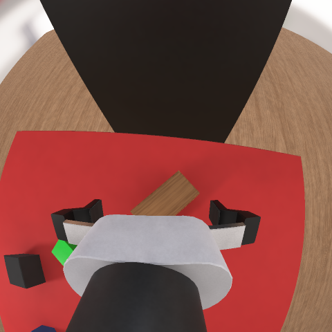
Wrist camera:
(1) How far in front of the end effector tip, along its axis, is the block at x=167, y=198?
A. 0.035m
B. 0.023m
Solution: B
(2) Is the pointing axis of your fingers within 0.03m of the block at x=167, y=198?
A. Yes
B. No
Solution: A
